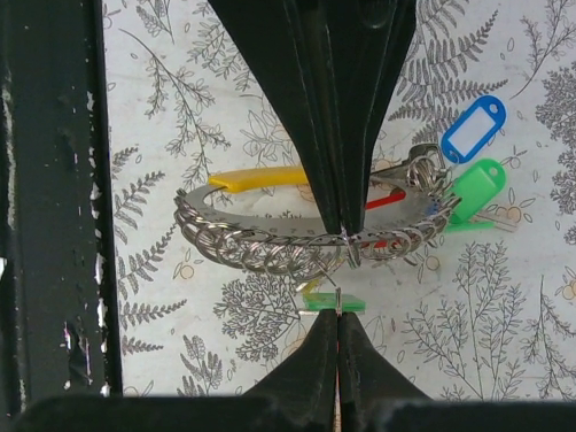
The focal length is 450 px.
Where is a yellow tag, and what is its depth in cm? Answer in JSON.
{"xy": [272, 177], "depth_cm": 24.1}
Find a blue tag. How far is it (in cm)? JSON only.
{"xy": [483, 117], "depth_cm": 26.7}
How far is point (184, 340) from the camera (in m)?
0.247
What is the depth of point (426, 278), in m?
0.262
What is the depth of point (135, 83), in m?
0.248
